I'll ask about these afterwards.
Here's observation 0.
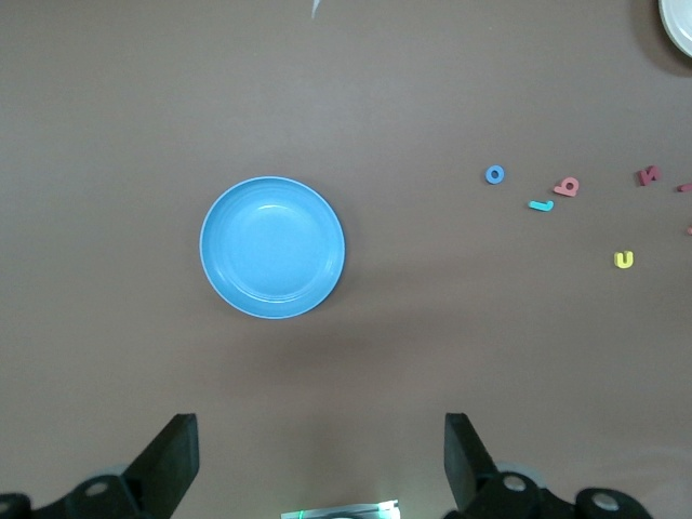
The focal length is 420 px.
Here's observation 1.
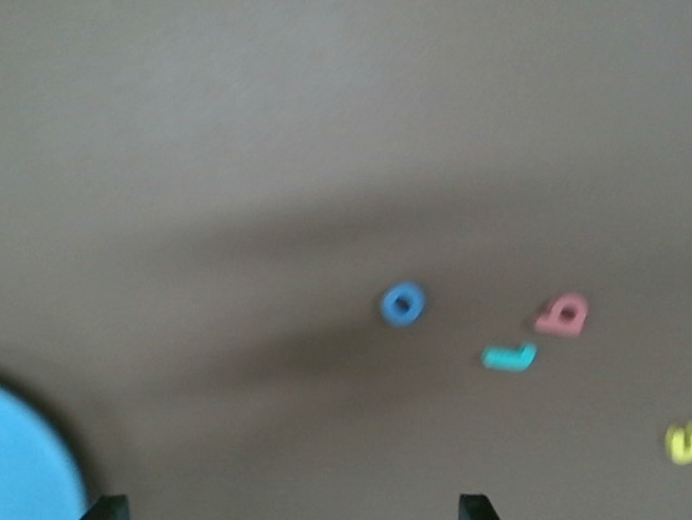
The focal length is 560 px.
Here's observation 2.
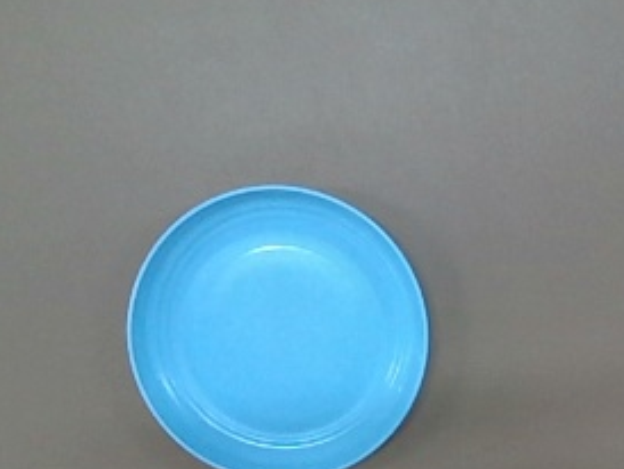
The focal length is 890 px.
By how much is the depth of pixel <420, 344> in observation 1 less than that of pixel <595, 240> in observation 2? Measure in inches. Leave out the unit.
8.7
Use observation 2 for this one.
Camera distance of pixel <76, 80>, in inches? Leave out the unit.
24.0
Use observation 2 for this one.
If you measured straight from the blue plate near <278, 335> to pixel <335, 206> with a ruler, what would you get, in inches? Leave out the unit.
3.8
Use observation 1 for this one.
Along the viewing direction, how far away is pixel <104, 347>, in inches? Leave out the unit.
13.4
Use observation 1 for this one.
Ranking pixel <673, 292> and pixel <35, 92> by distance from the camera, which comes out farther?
pixel <673, 292>
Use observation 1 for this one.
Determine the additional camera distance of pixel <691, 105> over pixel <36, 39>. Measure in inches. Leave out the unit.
1.9
